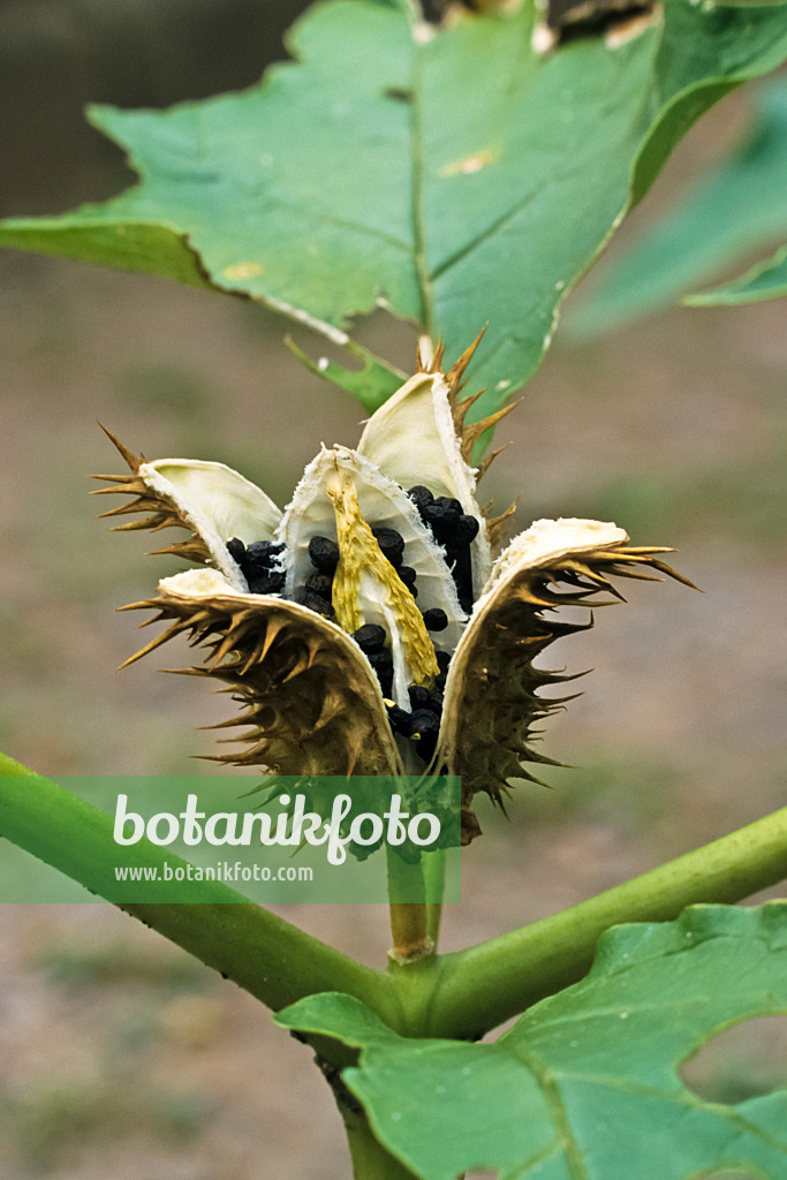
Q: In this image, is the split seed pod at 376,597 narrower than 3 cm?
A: no
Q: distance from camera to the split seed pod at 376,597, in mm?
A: about 208 mm
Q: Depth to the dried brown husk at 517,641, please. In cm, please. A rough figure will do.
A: about 20 cm
